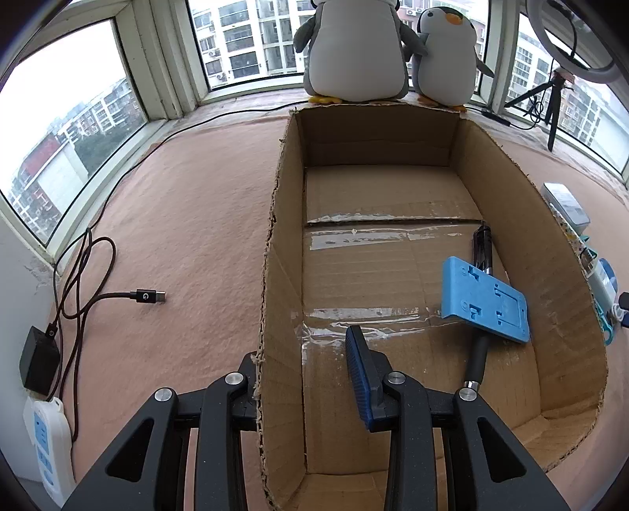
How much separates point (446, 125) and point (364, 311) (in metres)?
0.191

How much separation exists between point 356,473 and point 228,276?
0.494ft

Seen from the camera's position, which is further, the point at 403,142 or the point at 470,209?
the point at 403,142

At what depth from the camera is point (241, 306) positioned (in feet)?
0.499

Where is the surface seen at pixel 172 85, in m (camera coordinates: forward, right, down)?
(0.343, -0.310, -0.395)

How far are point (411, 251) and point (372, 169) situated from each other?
97mm

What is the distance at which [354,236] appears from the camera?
17.0 centimetres

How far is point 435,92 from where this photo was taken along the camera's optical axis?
0.310m

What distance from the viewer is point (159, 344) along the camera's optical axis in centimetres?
13.9

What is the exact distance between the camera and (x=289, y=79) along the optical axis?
1.316 feet

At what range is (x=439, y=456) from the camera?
0.287 ft

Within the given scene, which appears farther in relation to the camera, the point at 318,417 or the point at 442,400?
the point at 318,417

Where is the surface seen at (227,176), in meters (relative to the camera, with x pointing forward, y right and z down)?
(0.233, -0.094, -0.097)

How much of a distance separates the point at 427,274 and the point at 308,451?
5.09 inches

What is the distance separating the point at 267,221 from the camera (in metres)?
0.190

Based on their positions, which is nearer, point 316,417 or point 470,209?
point 316,417

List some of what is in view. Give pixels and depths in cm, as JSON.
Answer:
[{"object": "open brown corrugated cardboard box", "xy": [275, 244], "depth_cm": 10.4}]
